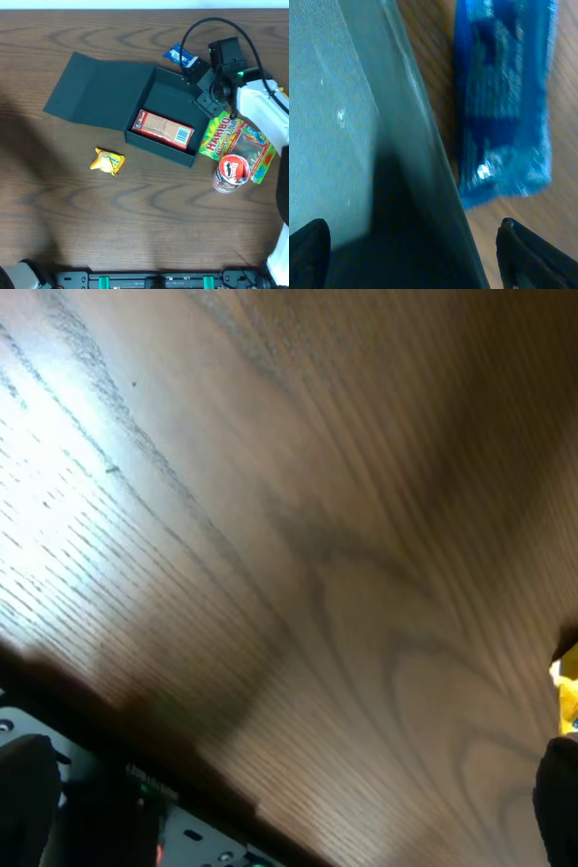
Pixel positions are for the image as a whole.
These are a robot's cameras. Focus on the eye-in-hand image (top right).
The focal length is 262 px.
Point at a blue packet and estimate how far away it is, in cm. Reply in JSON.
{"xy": [504, 104], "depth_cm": 12.2}
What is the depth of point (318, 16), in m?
0.123
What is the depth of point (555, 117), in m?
0.170
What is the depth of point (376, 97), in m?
0.134
